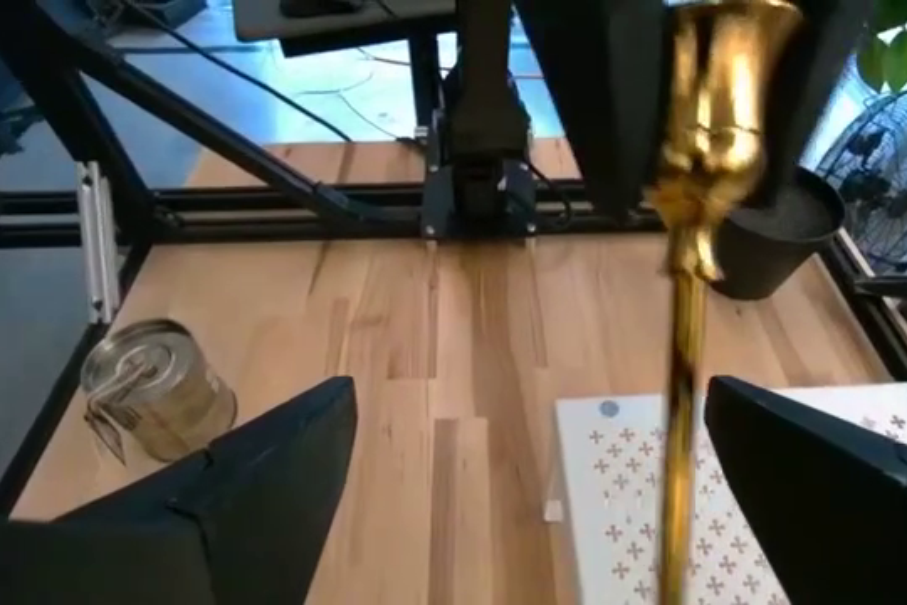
The horizontal and vertical correction to target the gold holder at (733,34) is 2.9 centimeters to the right and 6.6 centimeters up.
In this image, the depth of the gold holder at (733,34) is roughly 8.9 centimeters.
